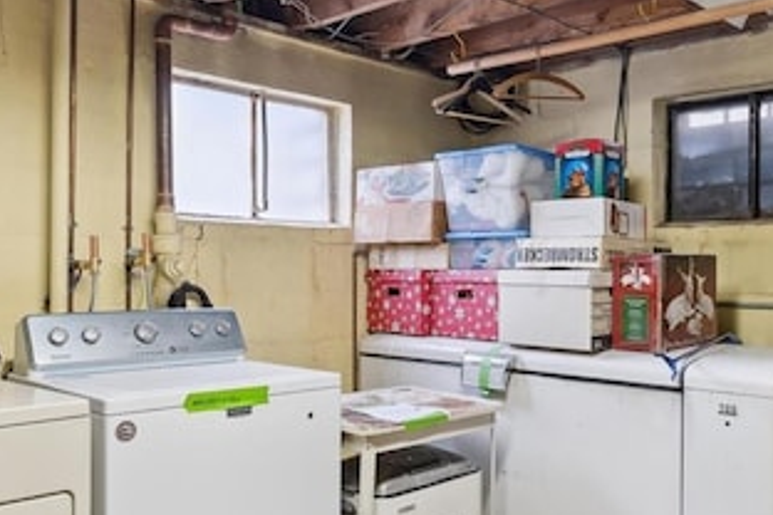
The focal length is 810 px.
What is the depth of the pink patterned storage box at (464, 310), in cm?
333.0
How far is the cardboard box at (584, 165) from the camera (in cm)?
333.8
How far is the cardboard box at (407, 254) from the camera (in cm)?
353.1
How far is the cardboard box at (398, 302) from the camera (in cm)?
355.5
